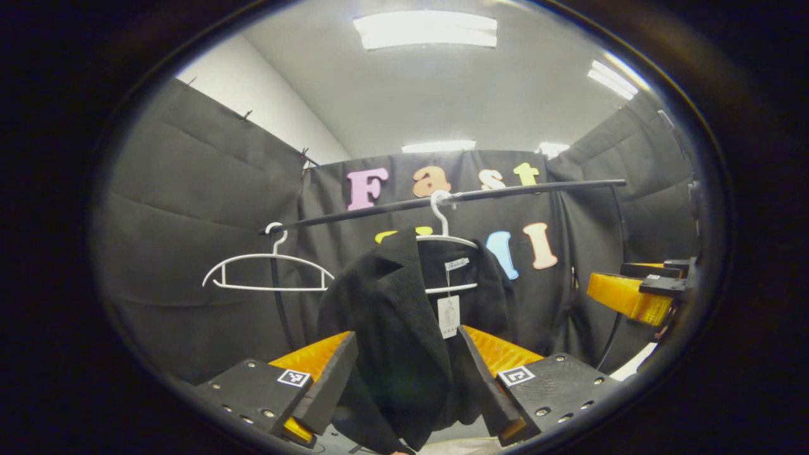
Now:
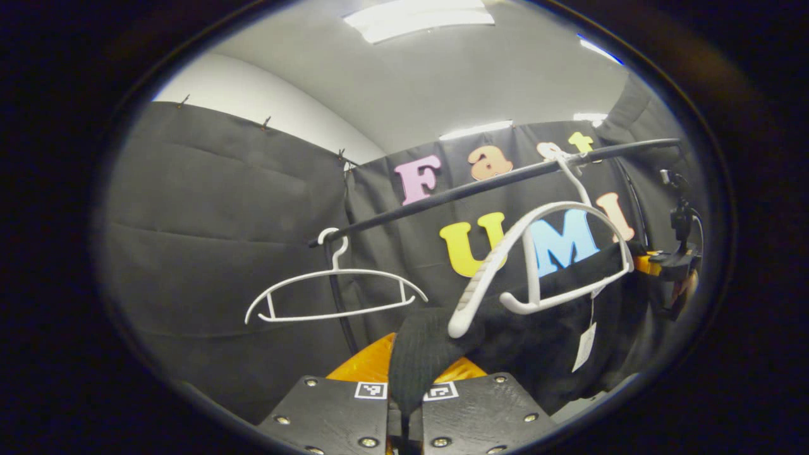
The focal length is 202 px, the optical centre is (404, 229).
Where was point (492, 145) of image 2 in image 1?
[438, 166]
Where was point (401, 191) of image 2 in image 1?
[348, 195]
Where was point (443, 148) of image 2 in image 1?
[394, 162]
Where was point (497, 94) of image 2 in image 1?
[467, 116]
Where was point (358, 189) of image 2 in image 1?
[312, 188]
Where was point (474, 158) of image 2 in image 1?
[419, 176]
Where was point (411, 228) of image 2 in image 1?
[351, 230]
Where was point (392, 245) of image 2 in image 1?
[332, 242]
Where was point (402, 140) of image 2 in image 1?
[366, 147]
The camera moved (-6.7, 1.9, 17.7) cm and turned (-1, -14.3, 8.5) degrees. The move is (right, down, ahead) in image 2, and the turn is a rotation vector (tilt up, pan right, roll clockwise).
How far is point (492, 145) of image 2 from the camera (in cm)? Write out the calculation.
Match in image 1: (438, 166)
Lens distortion: too large to triangulate
Depth by eye ≈ 117.8 cm
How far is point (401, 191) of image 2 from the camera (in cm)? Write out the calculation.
Match in image 1: (348, 195)
Lens distortion: small
Corrected for the turn = (348, 195) rotated by (1, 14.3, -8.5) degrees = (395, 197)
Parallax in x = 395 − 401 = -6 px, too small to triangulate
Depth by eye ≈ 136.7 cm
